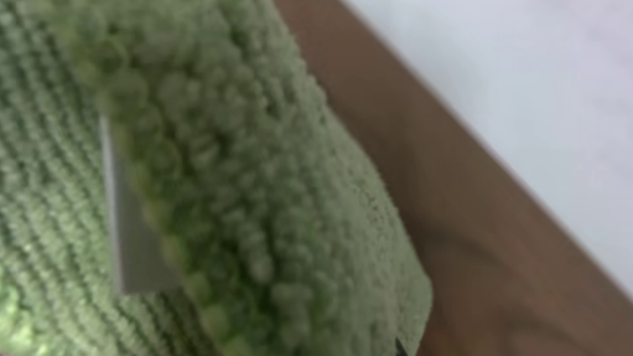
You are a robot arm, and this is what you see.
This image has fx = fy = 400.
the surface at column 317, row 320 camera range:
5.8 centimeters
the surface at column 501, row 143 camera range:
29.3 centimeters
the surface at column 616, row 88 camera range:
22.9 centimeters
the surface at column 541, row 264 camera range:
28.3 centimeters
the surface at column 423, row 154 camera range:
27.0 centimeters
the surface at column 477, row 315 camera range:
24.8 centimeters
